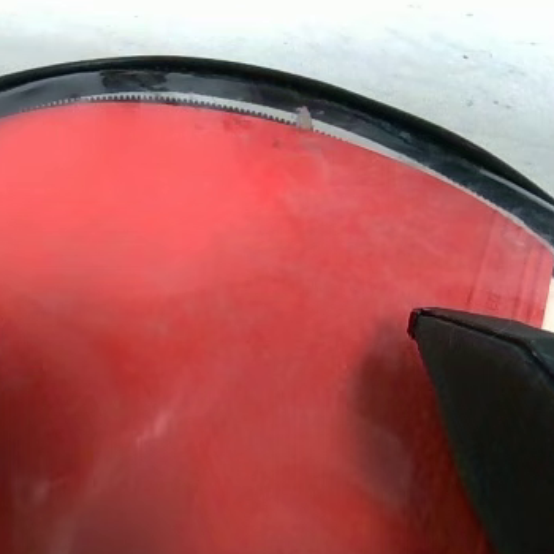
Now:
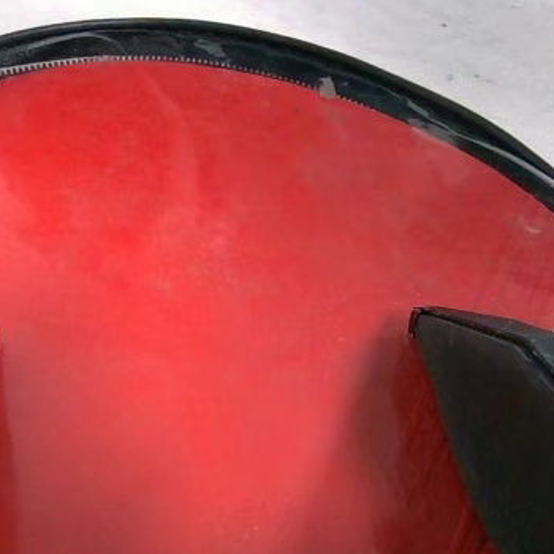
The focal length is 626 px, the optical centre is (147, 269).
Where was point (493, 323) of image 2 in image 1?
on the gripper
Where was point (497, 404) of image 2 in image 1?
on the gripper
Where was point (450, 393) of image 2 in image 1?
on the gripper
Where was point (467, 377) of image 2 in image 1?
on the gripper
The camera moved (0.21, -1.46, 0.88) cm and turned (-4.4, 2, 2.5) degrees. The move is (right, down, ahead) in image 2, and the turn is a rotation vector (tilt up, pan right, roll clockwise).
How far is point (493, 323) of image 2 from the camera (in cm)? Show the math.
Same point in image 1: it moves with the camera, so can't triangulate
Depth by eye: about 8.7 cm
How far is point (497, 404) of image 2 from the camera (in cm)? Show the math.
Same point in image 1: it moves with the camera, so can't triangulate
Depth by eye: about 8.1 cm
